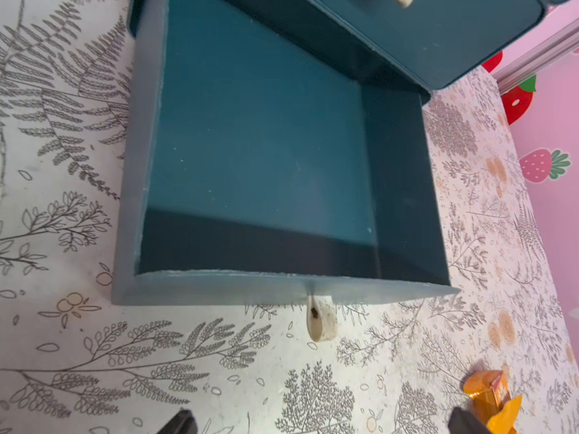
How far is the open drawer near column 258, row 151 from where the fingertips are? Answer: Approx. 5.9 inches
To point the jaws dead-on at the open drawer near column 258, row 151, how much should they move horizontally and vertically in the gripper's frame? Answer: Left: 1.7 inches and up: 1.8 inches
